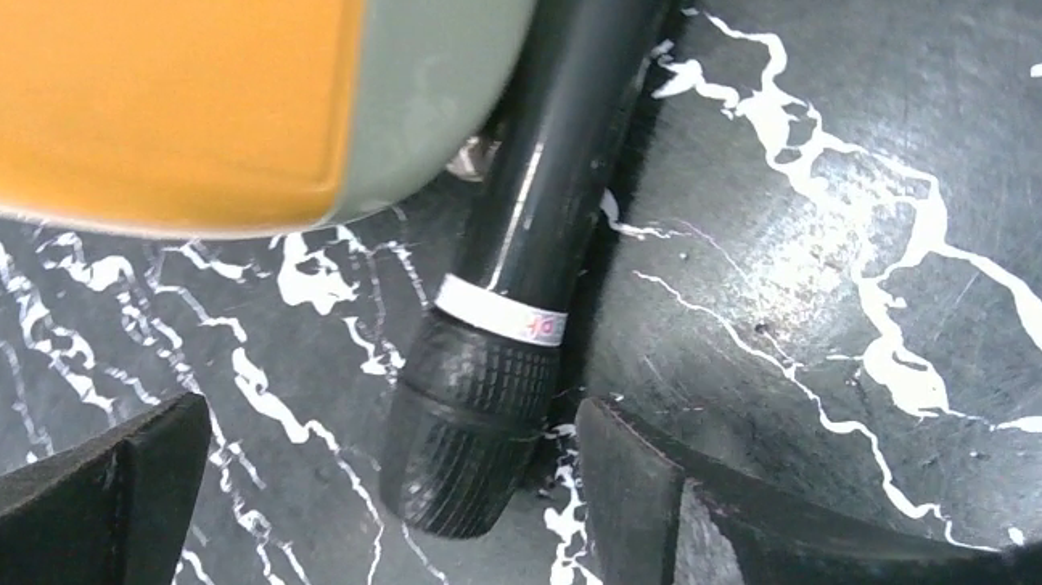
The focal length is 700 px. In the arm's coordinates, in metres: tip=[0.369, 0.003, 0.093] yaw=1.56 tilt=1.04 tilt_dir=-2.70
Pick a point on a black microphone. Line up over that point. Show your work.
Black microphone: pixel (497, 354)
Going straight down, the gripper lands at: (485, 397)
Offset right in the image ≈ 0.003 m
Offset up in the image ≈ 0.011 m
Image right, in the arm's axes = (cos(yaw), sin(yaw)) = (cos(1.56), sin(1.56)) = (0.011, 1.000)
Image up, in the arm's axes = (-sin(yaw), cos(yaw)) = (-1.000, 0.011)
Move = offset right * image right + offset up * image up = 0.003 * (0.011, 1.000) + 0.011 * (-1.000, 0.011) = (-0.011, 0.003) m
New position = tip + move = (0.369, 0.003) + (-0.011, 0.003) = (0.358, 0.006) m
Distance to move = sqrt((-0.011)^2 + 0.003^2) = 0.011 m
Lined up to begin with (within 0.02 m)? 0.011 < 0.02, so yes
